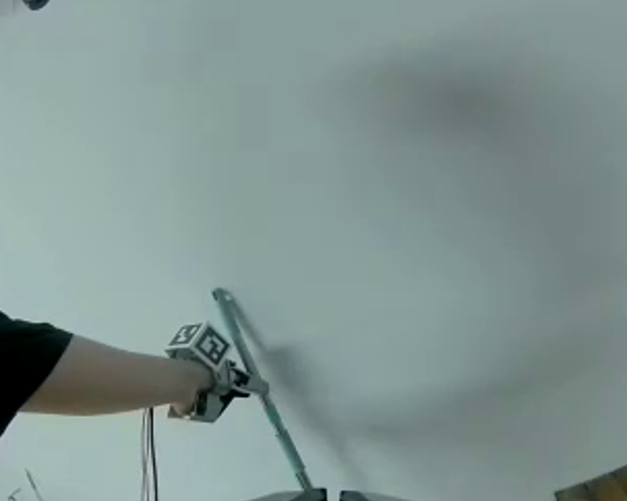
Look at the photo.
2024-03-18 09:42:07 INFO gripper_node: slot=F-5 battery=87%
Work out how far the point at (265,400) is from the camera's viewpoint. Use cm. 56.9 centimetres.
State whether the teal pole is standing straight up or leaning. The pole is leaning, with its top tilted to the left.
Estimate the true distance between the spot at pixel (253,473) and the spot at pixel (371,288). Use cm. 58.3 centimetres.
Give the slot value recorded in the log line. The slot recorded in the log line is F-5.
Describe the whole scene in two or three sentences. A mostly bare, pale grey-green surface fills the view, with soft dark shadows on it. At the lower left, an arm in a black short sleeve holds a device with a marker cube up to a slanted teal pole. Dark cables hang below the device, and a brown object shows in the bottom right corner.
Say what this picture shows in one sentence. A person's arm reaches in from the left with a hand-held gripper bearing black-and-white square markers, next to a slanted teal pole in front of a pale grey surface.
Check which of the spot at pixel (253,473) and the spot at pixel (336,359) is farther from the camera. The spot at pixel (253,473).
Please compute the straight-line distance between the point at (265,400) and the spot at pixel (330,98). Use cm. 55.8 centimetres.
